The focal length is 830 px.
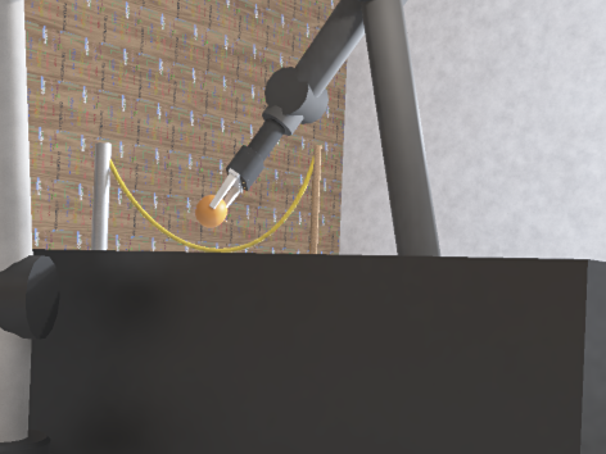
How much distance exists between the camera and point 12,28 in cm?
73.1

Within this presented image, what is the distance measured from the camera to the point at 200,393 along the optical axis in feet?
2.46

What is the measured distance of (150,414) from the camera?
0.78 m

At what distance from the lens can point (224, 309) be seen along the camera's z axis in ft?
2.44

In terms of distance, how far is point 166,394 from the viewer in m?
0.77

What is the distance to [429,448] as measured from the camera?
627 mm

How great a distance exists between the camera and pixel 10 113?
28.95 inches

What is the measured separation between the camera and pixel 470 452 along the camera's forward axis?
0.61 meters

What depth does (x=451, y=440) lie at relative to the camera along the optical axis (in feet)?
2.03
